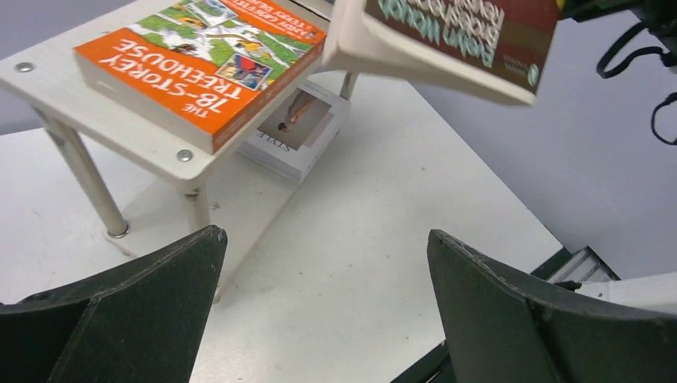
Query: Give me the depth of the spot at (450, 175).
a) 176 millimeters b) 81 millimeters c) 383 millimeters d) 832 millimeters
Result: d) 832 millimeters
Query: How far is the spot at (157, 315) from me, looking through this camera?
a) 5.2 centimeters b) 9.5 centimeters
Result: b) 9.5 centimeters
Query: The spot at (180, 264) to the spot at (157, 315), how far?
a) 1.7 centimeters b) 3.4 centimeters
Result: a) 1.7 centimeters
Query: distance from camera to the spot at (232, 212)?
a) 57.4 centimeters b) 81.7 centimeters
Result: a) 57.4 centimeters
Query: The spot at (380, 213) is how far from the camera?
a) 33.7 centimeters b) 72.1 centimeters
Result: b) 72.1 centimeters
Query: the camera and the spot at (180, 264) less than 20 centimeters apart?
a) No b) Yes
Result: b) Yes
